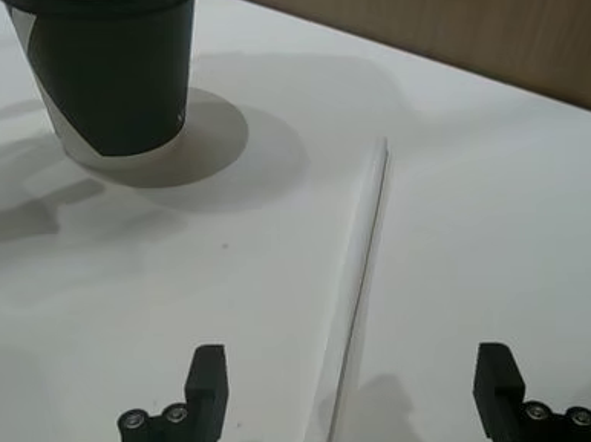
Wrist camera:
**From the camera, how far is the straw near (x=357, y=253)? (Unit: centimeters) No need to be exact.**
27 cm

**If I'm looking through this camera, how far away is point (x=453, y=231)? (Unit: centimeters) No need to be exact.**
29 cm

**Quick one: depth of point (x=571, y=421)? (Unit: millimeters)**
137 mm

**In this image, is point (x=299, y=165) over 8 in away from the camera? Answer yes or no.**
yes

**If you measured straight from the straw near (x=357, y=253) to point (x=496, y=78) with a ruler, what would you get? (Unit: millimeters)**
197 mm

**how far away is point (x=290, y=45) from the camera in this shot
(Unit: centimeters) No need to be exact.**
41 cm

